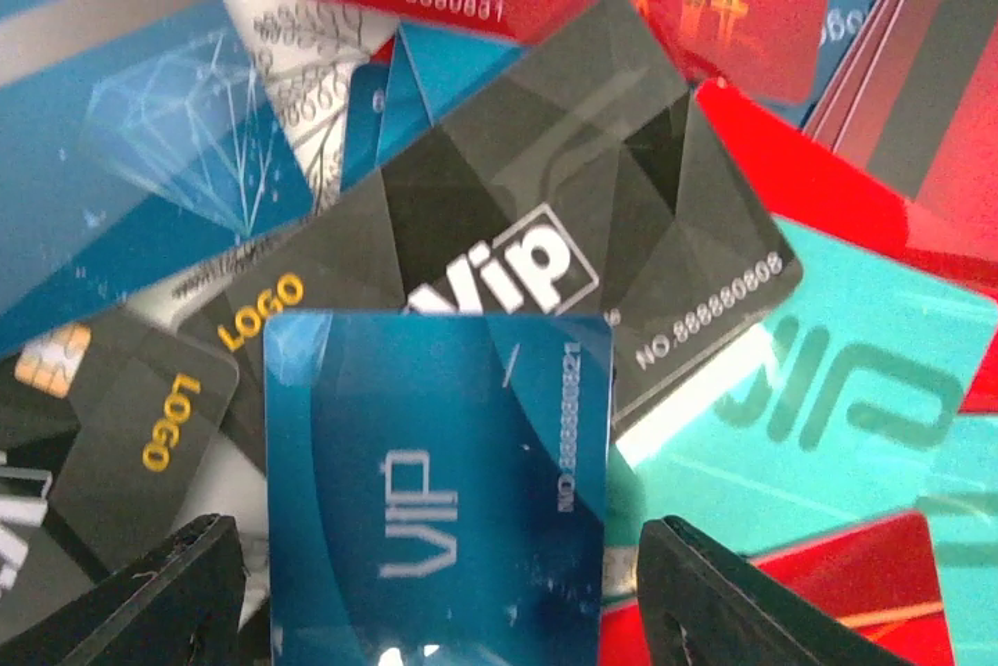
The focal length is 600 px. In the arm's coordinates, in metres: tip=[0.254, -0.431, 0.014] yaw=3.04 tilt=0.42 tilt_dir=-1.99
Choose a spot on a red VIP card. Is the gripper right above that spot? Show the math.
Red VIP card: pixel (862, 575)
Where the gripper would land: (442, 548)
Offset right in the image ≈ 0.074 m
Offset up in the image ≈ -0.010 m
Image right, in the arm's axes = (cos(yaw), sin(yaw)) = (cos(3.04), sin(3.04)) = (-0.995, 0.101)
Image up, in the arm's axes = (-sin(yaw), cos(yaw)) = (-0.101, -0.995)
Move = offset right × image right + offset up × image up = 0.074 × (-0.995, 0.101) + (-0.010) × (-0.101, -0.995) = (-0.073, 0.017) m
New position = tip + move = (0.254, -0.431) + (-0.073, 0.017) = (0.181, -0.414) m
Length of the move = √((-0.073)² + 0.017²) = 0.075 m
Lined up (within 0.02 m)? 0.075 ≥ 0.02, so no
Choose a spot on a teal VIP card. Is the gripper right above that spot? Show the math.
Teal VIP card: pixel (789, 447)
Where the gripper would land: (442, 548)
Offset right in the image ≈ 0.059 m
Offset up in the image ≈ 0.014 m
Image right, in the arm's axes = (cos(yaw), sin(yaw)) = (cos(3.04), sin(3.04)) = (-0.995, 0.101)
Image up, in the arm's axes = (-sin(yaw), cos(yaw)) = (-0.101, -0.995)
Move = offset right × image right + offset up × image up = 0.059 × (-0.995, 0.101) + 0.014 × (-0.101, -0.995) = (-0.060, -0.008) m
New position = tip + move = (0.254, -0.431) + (-0.060, -0.008) = (0.194, -0.439) m
Length of the move = √((-0.060)² + (-0.008)²) = 0.061 m
Lined up (within 0.02 m)? 0.061 ≥ 0.02, so no
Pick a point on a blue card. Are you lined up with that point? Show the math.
Blue card: pixel (438, 412)
Where the gripper would land: (442, 548)
Offset right in the image ≈ 0.000 m
Offset up in the image ≈ 0.022 m
Image right, in the arm's axes = (cos(yaw), sin(yaw)) = (cos(3.04), sin(3.04)) = (-0.995, 0.101)
Image up, in the arm's axes = (-sin(yaw), cos(yaw)) = (-0.101, -0.995)
Move = offset right × image right + offset up × image up = 0.000 × (-0.995, 0.101) + 0.022 × (-0.101, -0.995) = (-0.002, -0.022) m
New position = tip + move = (0.254, -0.431) + (-0.002, -0.022) = (0.252, -0.453) m
Length of the move = √((-0.002)² + (-0.022)²) = 0.022 m
Lined up (within 0.02 m)? 0.022 ≥ 0.02, so no
